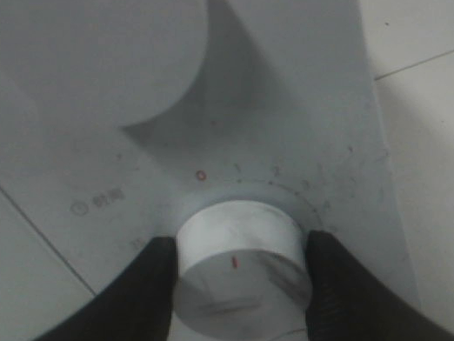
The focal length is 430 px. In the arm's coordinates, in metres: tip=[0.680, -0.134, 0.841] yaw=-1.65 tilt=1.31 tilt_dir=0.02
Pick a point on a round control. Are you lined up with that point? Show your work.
Round control: at (101, 39)
Going straight down, the gripper lands at: (237, 265)
Offset right in the picture ≈ 0.000 m
Offset up in the picture ≈ -0.006 m (measured parallel to the ground, though from here the point appears above the landing spot)
Picture right, in the arm's axes = (cos(yaw), sin(yaw)) = (cos(-1.65), sin(-1.65)) = (-0.079, -0.997)
Picture up, in the arm's axes = (-sin(yaw), cos(yaw)) = (0.997, -0.079)
Move = offset right × picture right + offset up × picture up = 0.000 × (-0.079, -0.997) + (-0.006) × (0.997, -0.079) = (-0.006, 0.000) m
New position = tip + move = (0.680, -0.134) + (-0.006, 0.000) = (0.674, -0.134) m
Length of the move = √((-0.006)² + 0.000²) = 0.006 m
Lined up (within 0.02 m)? 0.006 < 0.02, so yes
